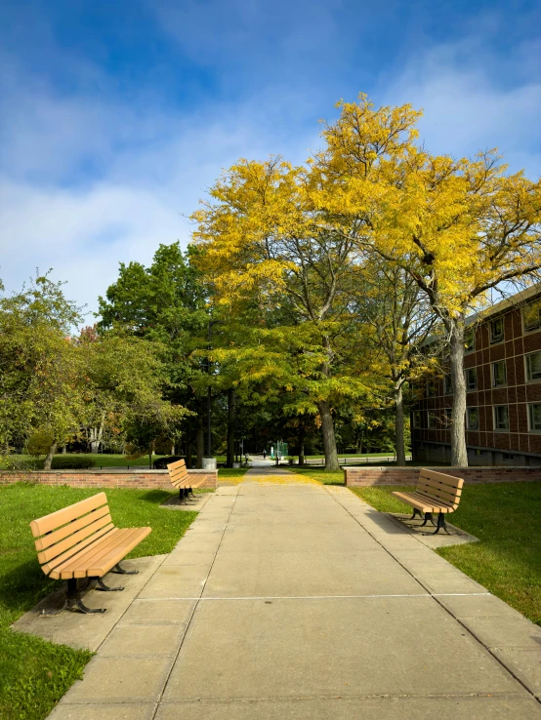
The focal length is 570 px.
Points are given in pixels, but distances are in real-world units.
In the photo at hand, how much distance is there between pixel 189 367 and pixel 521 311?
51.0ft

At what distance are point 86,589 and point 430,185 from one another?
17864 mm

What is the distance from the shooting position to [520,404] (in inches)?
1060

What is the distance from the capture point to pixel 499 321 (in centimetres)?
2864

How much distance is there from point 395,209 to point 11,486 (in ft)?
40.9

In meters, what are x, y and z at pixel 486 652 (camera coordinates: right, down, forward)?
(1.66, 2.24, 4.34)

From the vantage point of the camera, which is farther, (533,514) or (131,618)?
(533,514)

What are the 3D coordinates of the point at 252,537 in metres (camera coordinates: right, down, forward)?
(-0.27, 2.69, 8.60)

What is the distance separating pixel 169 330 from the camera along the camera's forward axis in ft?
101

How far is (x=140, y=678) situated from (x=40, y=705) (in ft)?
2.14

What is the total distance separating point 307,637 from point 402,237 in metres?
13.4

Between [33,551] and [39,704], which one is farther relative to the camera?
[33,551]

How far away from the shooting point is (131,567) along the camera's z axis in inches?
269

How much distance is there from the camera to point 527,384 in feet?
85.4

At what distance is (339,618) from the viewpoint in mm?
5102

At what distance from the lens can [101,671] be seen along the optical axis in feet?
13.1

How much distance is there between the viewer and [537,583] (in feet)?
20.0

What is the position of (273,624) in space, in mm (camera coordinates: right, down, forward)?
(30, 2320, 4953)

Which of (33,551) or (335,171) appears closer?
(33,551)

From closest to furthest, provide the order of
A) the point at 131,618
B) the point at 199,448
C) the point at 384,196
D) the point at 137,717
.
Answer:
the point at 137,717 < the point at 131,618 < the point at 384,196 < the point at 199,448

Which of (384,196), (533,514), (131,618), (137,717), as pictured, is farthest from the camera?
(384,196)

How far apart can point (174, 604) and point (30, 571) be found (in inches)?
81.1

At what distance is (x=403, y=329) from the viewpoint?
27.0 m
